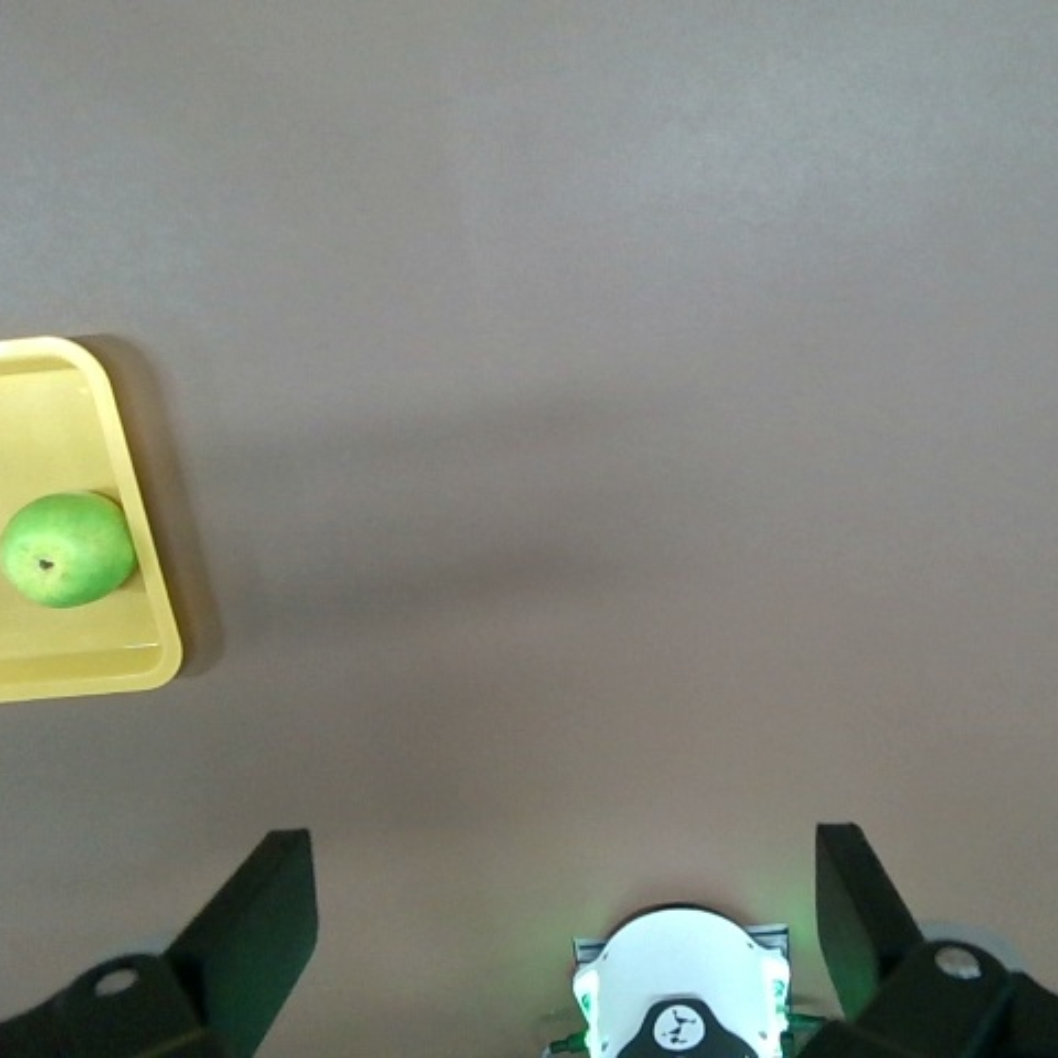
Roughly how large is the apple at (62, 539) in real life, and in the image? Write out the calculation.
Actual size ≈ 7.7 cm
Edge pixels: (52, 496), (79, 606)
Size in the image = √((79 - 52)² + (606 - 496)²) = 113 px
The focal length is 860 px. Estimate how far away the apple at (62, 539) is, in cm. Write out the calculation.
Depth = focal length × actual size / size in the image = 860 × 7.7 / 113 = 58.6 cm
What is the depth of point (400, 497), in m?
0.62
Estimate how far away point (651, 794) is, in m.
0.70
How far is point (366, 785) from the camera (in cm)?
70.1
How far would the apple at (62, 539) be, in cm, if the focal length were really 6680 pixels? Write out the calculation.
Depth = focal length × actual size / size in the image = 6680 × 7.7 / 113 = 455.2 cm
